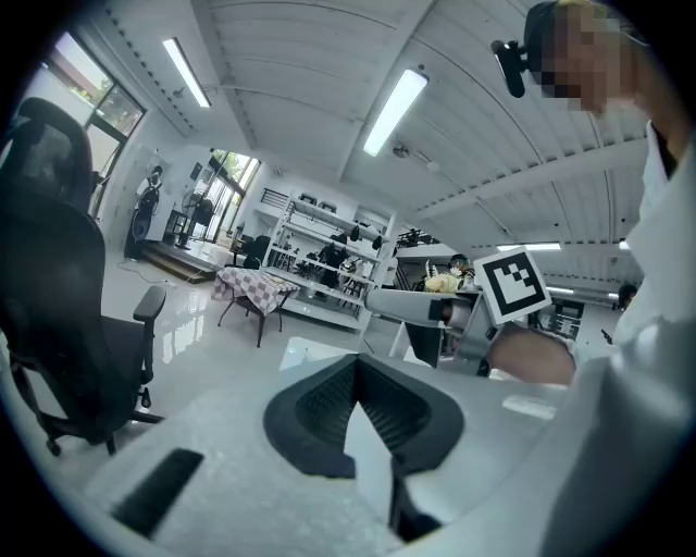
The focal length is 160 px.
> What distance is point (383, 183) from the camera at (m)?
2.976 meters
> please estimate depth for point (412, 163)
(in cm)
216.6 centimeters
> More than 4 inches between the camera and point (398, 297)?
yes
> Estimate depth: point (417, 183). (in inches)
102.3 inches
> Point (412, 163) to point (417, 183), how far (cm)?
49.1 centimeters
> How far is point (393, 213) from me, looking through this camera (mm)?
3486 millimeters
